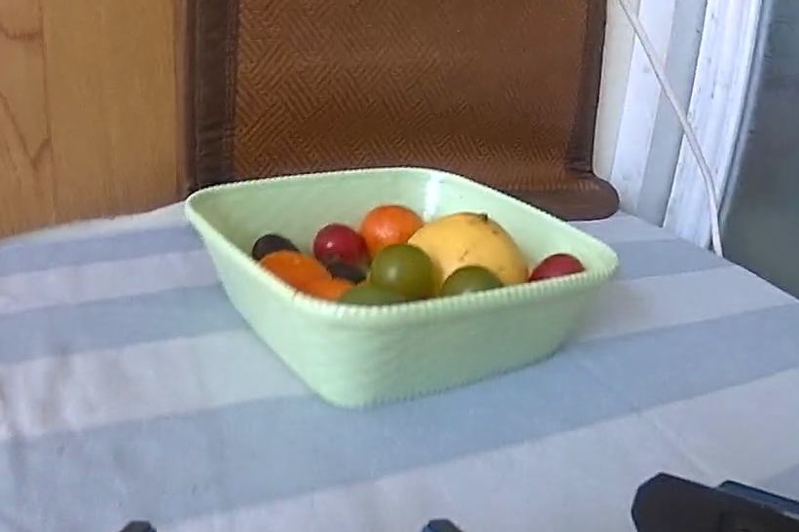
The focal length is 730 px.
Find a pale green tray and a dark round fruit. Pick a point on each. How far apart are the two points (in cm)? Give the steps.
Pale green tray: at (359, 355), depth ≈ 27.5 cm
Dark round fruit: at (403, 267), depth ≈ 30.3 cm
Difference in the image plane ≈ 4.3 cm
Depth difference = 30.3 − 27.5 = 2.8 cm
Distance = √(difference in the image plane² + depth difference²) = √(4.3² + 2.8²) = 5.1 cm
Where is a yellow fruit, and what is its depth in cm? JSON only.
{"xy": [456, 241], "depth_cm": 31.8}
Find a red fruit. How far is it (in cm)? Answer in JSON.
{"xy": [338, 241], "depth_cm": 39.1}
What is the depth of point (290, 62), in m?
0.476
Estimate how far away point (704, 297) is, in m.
0.419
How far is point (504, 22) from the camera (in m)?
0.523
